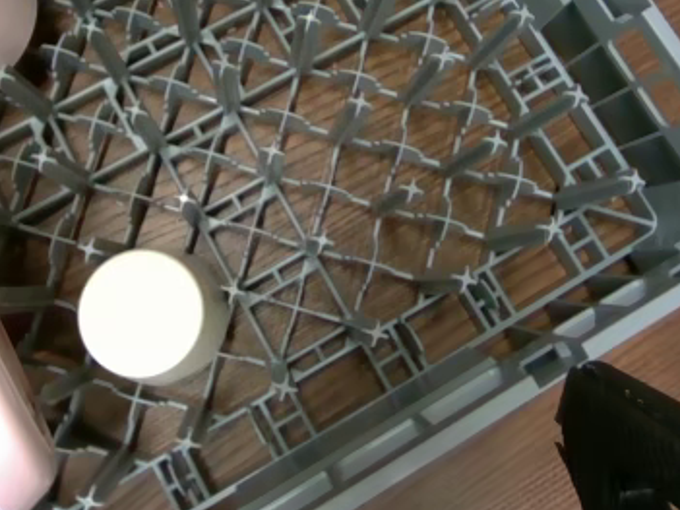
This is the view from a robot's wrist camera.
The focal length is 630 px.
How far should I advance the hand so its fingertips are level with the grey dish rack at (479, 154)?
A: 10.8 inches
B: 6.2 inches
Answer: A
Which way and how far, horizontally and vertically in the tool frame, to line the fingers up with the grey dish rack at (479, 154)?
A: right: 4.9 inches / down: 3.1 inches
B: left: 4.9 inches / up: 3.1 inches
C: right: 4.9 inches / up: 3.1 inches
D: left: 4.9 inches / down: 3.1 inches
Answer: A
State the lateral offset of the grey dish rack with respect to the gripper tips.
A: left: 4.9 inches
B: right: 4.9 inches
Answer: B
